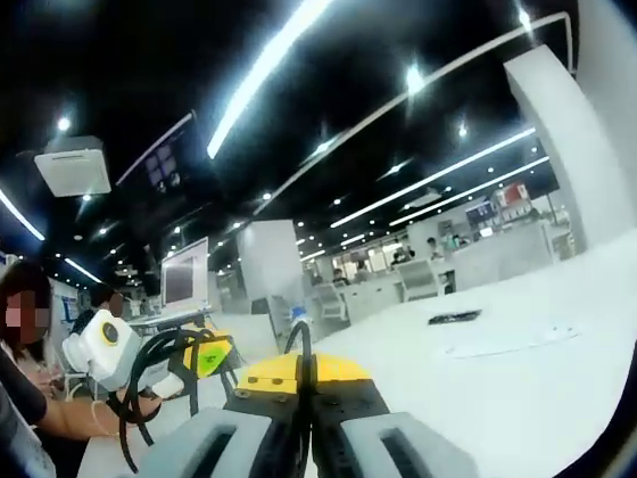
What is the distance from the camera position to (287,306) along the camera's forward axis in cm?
446.1

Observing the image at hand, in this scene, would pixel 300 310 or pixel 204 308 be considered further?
pixel 204 308

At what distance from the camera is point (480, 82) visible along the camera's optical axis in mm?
2180

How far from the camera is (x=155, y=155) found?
74.6 cm

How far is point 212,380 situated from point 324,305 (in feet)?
10.140

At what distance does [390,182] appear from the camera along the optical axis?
496.6cm

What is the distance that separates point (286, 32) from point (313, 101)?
49.32 inches

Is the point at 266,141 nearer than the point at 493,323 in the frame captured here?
No

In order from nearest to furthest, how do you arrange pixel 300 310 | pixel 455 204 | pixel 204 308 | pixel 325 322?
pixel 300 310, pixel 204 308, pixel 325 322, pixel 455 204

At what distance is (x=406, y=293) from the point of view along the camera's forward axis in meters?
2.452

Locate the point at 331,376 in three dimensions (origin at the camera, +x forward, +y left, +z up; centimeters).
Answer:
(8.2, -0.5, -5.3)

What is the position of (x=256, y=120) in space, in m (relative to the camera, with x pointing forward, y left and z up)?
(2.577, 0.743, 1.430)

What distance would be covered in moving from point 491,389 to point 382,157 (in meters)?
4.286

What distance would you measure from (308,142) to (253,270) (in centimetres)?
295.0

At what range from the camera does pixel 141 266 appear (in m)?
4.518

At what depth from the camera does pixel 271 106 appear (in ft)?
7.959

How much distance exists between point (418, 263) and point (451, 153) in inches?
118.72

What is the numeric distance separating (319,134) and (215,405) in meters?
3.284

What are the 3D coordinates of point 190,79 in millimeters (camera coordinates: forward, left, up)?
(1631, 1183, 1483)

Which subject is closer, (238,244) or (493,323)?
(493,323)

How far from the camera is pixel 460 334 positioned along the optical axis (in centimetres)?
42.1

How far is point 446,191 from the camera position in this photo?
4.933 m

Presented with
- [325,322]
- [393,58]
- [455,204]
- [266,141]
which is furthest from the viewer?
[455,204]
